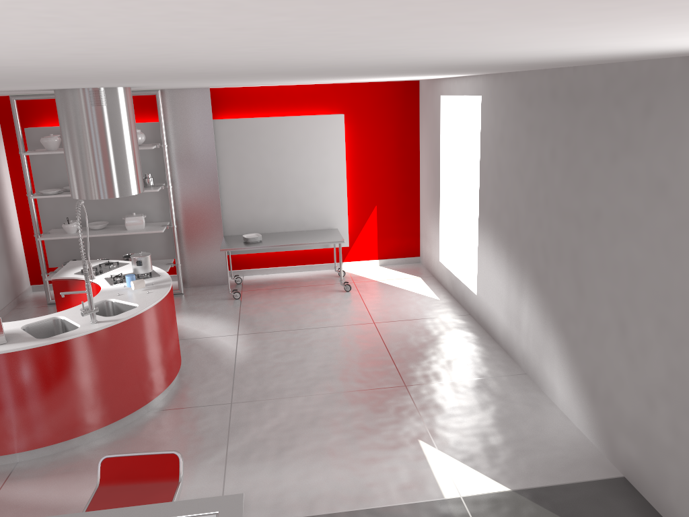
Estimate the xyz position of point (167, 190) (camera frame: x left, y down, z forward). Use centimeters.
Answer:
(223, -85, 750)

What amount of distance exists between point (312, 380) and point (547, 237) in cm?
237

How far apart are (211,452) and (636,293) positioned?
3.08 metres

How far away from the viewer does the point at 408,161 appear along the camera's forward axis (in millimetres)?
8451

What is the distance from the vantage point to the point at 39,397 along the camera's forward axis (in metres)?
4.23

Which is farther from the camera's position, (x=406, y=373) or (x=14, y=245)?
(x=14, y=245)

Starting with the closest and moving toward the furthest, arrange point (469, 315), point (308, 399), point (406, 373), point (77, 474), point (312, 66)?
point (312, 66), point (77, 474), point (308, 399), point (406, 373), point (469, 315)

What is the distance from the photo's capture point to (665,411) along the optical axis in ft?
11.3

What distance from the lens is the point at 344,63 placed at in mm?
2423

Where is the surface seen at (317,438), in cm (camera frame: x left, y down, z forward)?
(20, 135, 447)

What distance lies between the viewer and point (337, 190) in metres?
8.12

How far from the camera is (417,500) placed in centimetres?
375

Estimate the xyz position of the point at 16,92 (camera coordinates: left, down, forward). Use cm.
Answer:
(318, -161, 579)

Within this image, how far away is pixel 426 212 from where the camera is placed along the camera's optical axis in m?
8.34

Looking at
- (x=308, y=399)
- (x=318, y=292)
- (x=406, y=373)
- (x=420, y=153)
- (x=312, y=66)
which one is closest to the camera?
(x=312, y=66)

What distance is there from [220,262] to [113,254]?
1403 mm

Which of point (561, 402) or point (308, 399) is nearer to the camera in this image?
point (561, 402)

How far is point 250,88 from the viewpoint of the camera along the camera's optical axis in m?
7.90

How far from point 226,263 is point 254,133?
1.75 metres

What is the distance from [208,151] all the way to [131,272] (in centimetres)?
248

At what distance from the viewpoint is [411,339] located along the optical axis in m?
6.16

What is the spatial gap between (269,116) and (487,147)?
3345mm

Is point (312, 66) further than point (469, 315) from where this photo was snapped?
No
